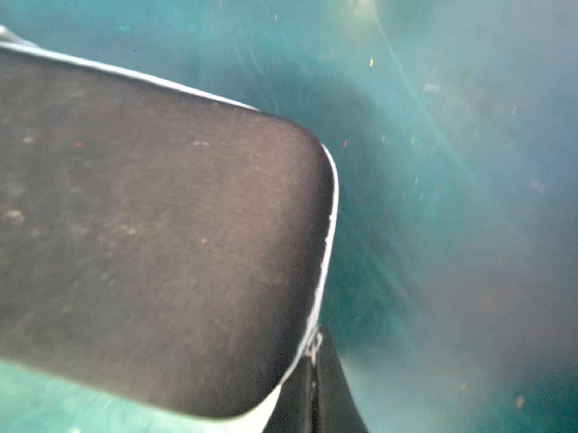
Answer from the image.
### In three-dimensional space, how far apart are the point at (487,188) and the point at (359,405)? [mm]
approximately 102 millimetres

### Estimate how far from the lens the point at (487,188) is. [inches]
approximately 4 inches

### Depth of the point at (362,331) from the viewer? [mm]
approximately 105 millimetres

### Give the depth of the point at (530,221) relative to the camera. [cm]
approximately 9 centimetres

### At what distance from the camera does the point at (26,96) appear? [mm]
approximately 103 millimetres

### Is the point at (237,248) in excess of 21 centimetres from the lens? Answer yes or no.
no

